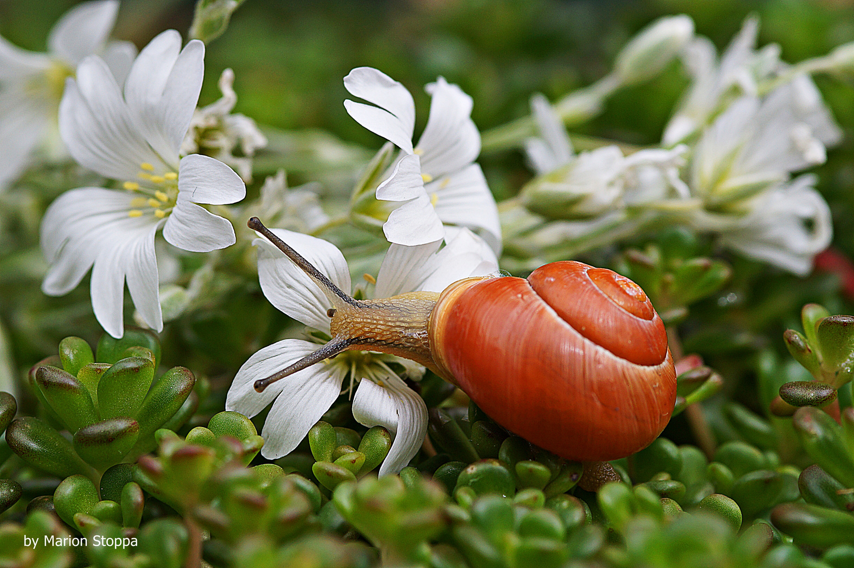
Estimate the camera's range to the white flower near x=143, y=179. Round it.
Roughly 9 cm

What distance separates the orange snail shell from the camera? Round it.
Roughly 7 cm

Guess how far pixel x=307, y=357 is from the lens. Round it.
Roughly 8 cm

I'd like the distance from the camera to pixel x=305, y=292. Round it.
Roughly 8 cm

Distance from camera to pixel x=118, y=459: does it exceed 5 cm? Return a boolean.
True

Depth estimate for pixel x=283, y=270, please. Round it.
Roughly 8 cm

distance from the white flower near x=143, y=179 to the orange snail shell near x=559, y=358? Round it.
Roughly 4 cm

